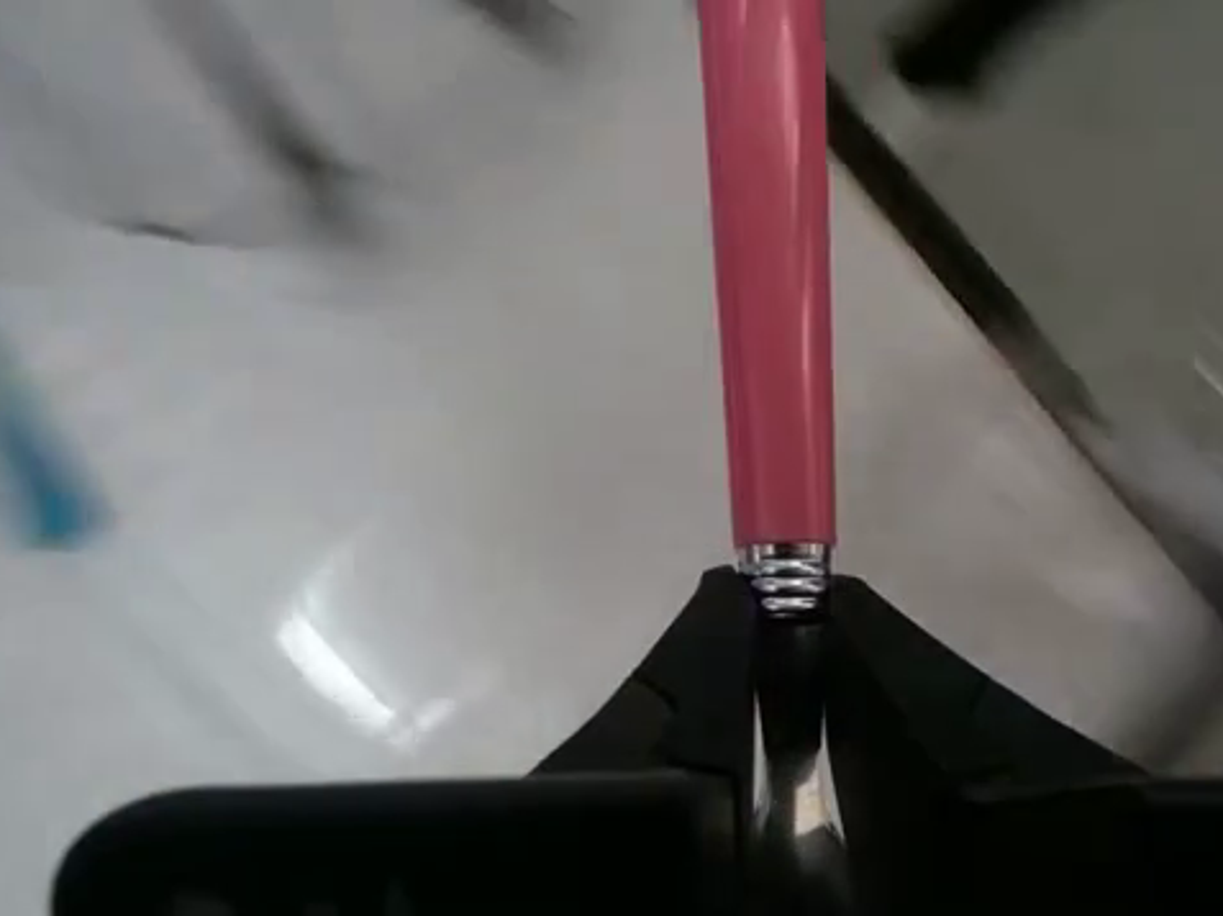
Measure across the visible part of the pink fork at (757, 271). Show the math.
True size ≈ 1.4 cm
Edges: (716, 273), (829, 269)
Size in the image = sqrt((829 - 716)^2 + (273 - 269)^2) = 113 px
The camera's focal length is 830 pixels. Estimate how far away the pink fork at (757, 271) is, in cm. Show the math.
Distance from the camera = focal length * true size / size in the image = 830 * 1.4 / 113 = 10.3 cm
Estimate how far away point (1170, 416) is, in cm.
37.5
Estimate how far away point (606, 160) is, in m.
0.336
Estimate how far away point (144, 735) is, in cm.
28.8
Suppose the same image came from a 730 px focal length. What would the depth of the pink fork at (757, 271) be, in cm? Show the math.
Distance from the camera = focal length * true size / size in the image = 730 * 1.4 / 113 = 9.0 cm
